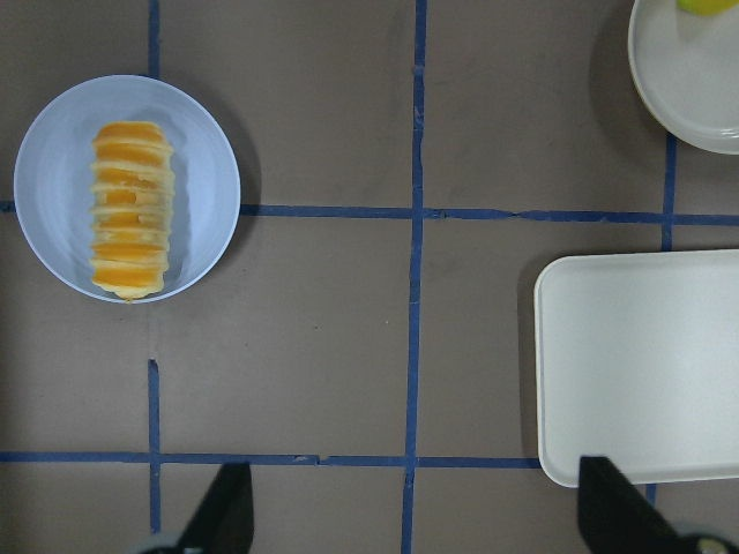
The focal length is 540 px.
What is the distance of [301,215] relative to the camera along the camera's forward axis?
498 millimetres

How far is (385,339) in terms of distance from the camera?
1.663ft

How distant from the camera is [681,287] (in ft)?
1.66

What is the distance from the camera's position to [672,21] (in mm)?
483

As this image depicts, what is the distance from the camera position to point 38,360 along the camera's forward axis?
0.50 m

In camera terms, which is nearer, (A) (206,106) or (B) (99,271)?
(B) (99,271)

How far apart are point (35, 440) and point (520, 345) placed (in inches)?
18.49

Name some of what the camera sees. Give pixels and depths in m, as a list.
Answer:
- bread (132,208): 0.449 m

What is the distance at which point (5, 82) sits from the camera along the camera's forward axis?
1.603 ft

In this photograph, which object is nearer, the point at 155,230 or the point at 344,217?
the point at 155,230

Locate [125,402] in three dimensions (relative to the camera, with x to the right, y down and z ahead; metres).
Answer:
(-0.233, 0.119, 0.508)

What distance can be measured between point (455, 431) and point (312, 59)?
371 millimetres

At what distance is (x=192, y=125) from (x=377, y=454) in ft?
1.15

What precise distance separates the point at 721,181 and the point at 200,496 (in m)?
0.58

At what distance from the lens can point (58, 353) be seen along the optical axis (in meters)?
0.50

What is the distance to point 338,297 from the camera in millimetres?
503

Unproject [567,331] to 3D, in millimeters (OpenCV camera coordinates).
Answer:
(184, 52, 506)

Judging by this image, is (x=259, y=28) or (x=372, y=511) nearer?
(x=259, y=28)
